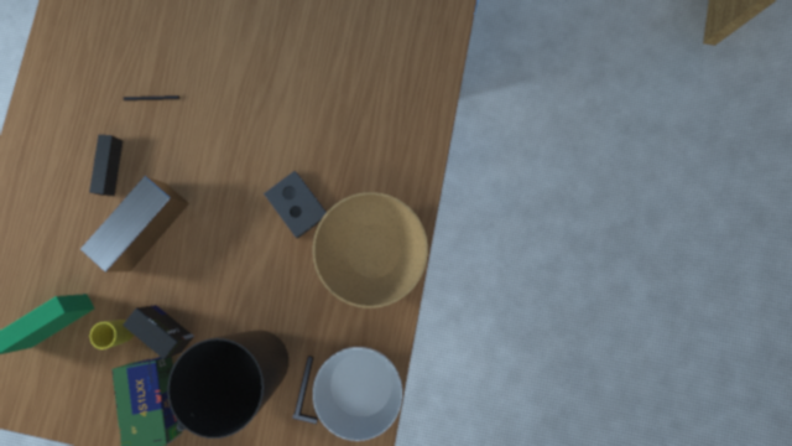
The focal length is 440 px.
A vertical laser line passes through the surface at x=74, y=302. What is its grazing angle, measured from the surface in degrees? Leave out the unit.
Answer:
0
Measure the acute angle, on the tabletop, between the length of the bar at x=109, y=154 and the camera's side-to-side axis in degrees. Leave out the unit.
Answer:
85
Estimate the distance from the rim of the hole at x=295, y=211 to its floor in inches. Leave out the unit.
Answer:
0.4
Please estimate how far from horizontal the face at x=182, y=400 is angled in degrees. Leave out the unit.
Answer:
87
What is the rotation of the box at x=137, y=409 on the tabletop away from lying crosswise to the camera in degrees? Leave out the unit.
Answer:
79
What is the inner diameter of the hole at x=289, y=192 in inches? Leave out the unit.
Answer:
0.7
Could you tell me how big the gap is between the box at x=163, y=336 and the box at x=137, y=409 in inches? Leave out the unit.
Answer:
0.4
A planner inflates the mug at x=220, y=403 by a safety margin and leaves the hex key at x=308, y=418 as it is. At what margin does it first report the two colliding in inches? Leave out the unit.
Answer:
0.8
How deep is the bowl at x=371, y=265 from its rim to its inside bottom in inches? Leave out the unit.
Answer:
1.9
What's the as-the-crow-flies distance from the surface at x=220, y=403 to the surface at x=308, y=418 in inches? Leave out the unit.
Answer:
4.2
